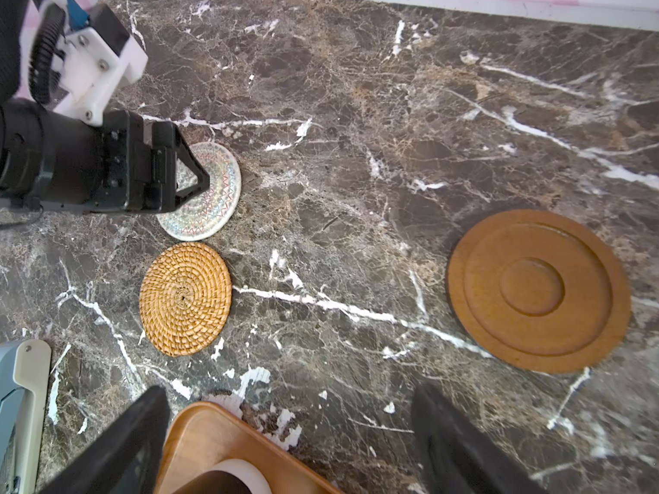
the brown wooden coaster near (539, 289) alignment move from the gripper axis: right 18.6 centimetres / down 4.1 centimetres
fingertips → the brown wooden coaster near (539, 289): 21.9 centimetres
